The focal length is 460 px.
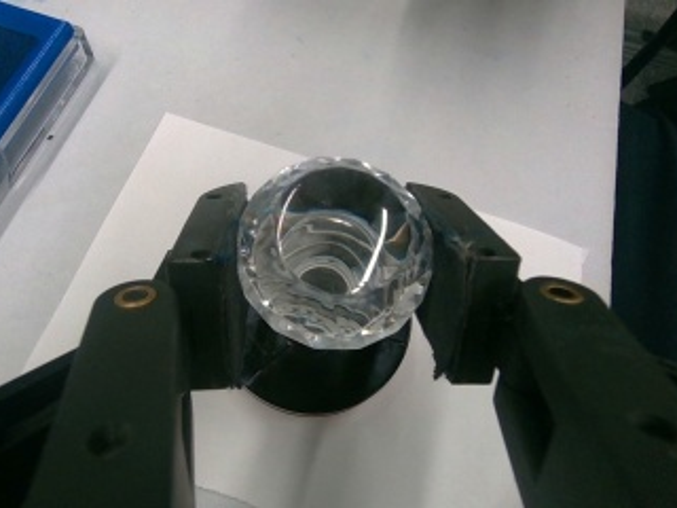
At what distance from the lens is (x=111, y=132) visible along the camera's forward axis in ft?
0.492

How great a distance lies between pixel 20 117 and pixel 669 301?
275 millimetres

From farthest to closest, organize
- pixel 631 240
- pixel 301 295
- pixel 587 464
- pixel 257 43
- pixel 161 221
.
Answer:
pixel 631 240 > pixel 257 43 > pixel 161 221 > pixel 301 295 > pixel 587 464

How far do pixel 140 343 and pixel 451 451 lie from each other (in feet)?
0.325

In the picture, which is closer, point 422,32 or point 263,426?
point 263,426

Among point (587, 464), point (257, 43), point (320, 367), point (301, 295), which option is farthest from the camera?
point (257, 43)

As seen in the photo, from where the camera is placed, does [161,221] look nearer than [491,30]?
Yes

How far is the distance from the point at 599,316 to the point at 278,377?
6.6 centimetres

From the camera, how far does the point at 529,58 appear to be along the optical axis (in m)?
0.187

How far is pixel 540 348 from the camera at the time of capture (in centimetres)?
6.8

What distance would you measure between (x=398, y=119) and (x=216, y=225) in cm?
10.3

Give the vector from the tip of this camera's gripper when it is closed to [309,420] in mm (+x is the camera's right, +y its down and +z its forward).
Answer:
(-4, 51, 20)

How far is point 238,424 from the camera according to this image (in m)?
0.124

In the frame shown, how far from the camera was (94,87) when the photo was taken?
0.509 feet

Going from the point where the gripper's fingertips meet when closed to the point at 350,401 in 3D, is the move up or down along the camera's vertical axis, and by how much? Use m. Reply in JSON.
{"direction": "down", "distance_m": 0.040}

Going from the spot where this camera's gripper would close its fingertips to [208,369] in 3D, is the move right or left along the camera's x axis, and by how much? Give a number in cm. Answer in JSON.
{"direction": "left", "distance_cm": 2.0}

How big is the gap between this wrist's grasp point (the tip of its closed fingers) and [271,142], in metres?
0.063

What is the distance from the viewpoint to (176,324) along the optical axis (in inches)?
2.71

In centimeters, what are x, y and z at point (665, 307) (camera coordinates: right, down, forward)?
(15.0, 2.5, 22.3)

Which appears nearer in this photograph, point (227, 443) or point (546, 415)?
point (546, 415)

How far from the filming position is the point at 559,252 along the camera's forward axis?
0.158 metres

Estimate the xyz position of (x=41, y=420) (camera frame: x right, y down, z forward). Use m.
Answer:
(-0.043, 0.024, 0.064)

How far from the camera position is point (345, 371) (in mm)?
107

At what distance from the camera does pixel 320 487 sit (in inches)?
4.80

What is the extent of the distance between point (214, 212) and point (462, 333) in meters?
0.052

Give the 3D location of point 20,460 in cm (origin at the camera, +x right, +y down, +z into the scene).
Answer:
(-4.3, 2.8, 5.9)

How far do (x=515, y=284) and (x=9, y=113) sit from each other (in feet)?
0.484
